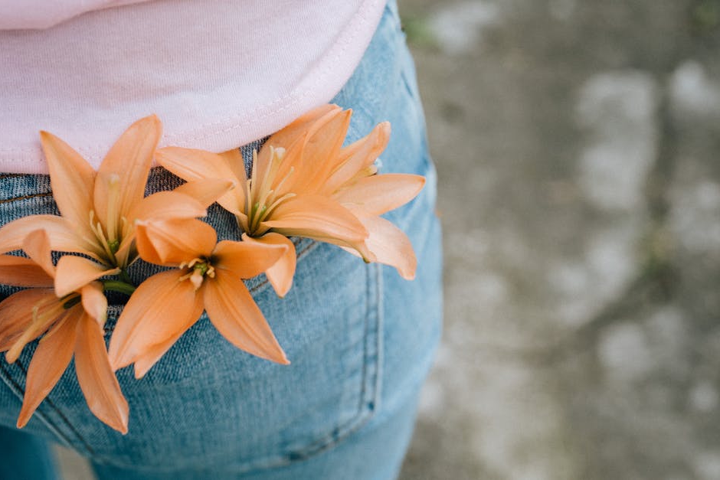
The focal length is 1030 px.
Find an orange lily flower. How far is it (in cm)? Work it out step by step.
Location: (312, 191)
Opposite edges: (155, 155), (409, 200)
Span in the image = sqrt((409 - 155)^2 + (200 - 155)^2) = 258 px
Physical span: about 9.7 cm
Distance = focal length * physical span / span in the image = 1030 * 9.7 / 258 = 38.7 cm
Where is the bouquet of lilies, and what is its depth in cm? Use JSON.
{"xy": [183, 245], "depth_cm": 36.3}
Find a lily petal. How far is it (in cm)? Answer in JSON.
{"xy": [31, 224], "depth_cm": 36.0}
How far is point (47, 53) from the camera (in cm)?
37.0
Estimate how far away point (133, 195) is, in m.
0.37
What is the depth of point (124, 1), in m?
0.36
